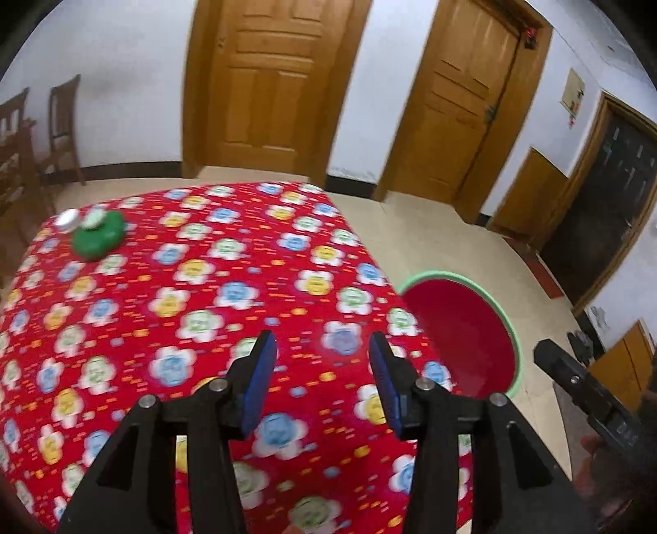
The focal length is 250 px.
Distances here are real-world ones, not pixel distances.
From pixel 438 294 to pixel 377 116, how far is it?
130.0 centimetres

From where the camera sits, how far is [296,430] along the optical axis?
0.547 ft

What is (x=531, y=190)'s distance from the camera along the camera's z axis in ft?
5.218

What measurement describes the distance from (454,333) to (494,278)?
1.300 meters

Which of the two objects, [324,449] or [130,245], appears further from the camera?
[130,245]

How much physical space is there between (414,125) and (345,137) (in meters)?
0.580

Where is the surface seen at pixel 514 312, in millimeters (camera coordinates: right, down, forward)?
(1164, 249, 1221)

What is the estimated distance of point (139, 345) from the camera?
0.587ft

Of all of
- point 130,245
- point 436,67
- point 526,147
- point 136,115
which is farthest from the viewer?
point 526,147

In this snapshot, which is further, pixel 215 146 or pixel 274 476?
pixel 215 146

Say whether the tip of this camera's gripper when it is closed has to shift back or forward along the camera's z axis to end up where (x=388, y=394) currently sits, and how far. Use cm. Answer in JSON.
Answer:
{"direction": "back", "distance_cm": 5.0}

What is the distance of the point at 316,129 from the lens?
1.499 m

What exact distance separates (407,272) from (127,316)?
1209 mm

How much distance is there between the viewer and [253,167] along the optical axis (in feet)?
5.451

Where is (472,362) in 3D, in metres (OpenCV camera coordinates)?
(0.279, 0.171, 0.400)

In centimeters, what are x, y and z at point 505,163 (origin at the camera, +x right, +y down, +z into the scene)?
(140.3, -84.3, 146.1)

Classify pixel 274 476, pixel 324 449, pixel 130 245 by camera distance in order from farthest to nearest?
pixel 130 245 → pixel 324 449 → pixel 274 476

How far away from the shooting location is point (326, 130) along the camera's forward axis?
1.342 meters

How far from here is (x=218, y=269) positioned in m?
0.266

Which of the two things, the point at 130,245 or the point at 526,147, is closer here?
the point at 130,245

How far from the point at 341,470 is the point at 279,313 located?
0.156 metres

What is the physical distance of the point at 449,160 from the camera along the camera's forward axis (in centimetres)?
173.2

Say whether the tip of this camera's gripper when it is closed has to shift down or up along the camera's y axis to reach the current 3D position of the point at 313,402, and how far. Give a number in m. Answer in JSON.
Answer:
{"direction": "down", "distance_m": 0.072}

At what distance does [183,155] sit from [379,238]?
4.435ft

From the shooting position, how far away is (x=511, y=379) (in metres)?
0.264

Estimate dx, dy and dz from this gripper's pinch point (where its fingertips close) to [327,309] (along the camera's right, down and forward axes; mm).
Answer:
(3, 4, 128)

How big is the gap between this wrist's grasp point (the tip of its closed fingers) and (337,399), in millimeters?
95
